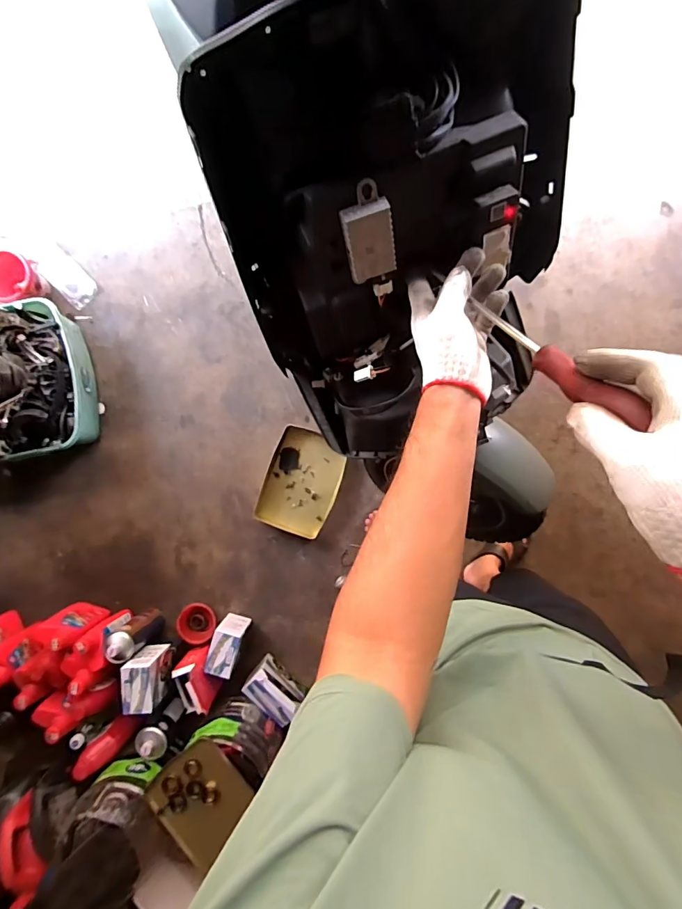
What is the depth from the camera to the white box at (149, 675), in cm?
120.1
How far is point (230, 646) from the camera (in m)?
1.25
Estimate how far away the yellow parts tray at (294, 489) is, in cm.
134.7
